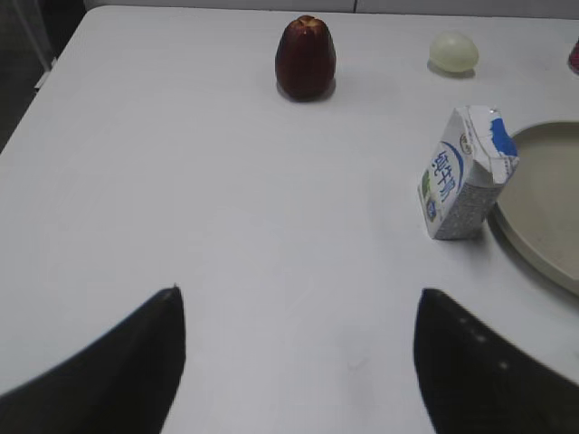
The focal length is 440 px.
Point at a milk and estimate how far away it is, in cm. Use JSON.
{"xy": [467, 171], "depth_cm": 35.4}
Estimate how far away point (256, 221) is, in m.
0.42
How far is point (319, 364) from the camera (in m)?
0.34
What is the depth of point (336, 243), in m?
0.41
